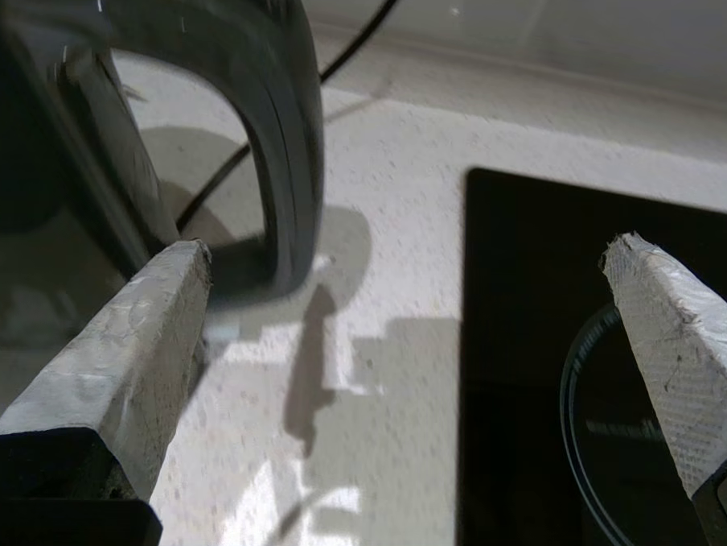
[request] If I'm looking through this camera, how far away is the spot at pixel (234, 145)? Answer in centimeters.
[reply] 37.4
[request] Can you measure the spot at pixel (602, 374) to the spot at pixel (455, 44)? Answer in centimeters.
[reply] 25.7
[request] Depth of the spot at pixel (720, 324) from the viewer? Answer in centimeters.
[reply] 9.0
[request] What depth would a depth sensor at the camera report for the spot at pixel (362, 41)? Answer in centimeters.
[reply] 38.1
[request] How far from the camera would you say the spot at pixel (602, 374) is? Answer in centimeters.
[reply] 33.9
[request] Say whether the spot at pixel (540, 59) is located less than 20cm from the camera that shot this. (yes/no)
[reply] no
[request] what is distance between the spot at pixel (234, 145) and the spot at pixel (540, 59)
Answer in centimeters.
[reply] 23.7
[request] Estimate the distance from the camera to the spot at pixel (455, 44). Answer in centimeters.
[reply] 38.9
